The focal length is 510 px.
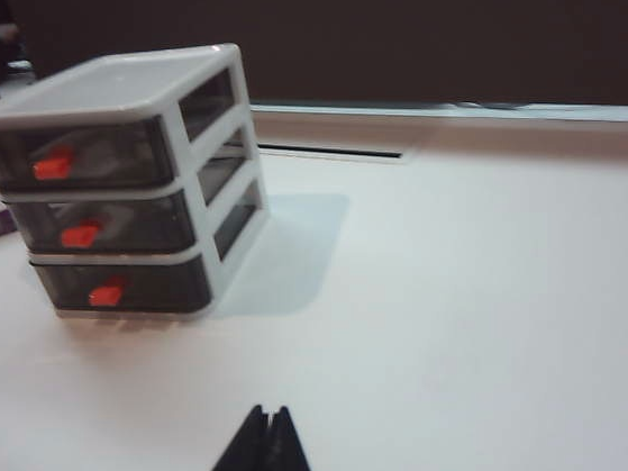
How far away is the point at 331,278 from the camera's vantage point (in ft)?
1.25

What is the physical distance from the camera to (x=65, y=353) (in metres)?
0.35

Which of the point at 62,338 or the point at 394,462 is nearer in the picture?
the point at 394,462

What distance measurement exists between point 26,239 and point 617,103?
56.6cm

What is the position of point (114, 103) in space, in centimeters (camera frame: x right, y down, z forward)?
(-11.1, -7.3, 28.6)

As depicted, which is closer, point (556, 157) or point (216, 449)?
point (216, 449)

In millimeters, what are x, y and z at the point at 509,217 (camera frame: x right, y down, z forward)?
(161, -15, 420)

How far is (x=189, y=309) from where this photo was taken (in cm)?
35.8

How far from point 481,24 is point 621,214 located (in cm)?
27.1

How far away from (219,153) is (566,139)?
14.42 inches

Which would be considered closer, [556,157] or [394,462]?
[394,462]

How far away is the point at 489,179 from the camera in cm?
48.4

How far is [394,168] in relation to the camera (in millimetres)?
534

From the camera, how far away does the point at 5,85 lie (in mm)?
1184

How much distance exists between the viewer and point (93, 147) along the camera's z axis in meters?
0.30

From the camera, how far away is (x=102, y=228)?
0.34 m

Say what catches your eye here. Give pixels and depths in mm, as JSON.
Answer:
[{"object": "drawer", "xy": [110, 184], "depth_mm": 314}]

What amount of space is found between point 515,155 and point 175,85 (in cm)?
36.0
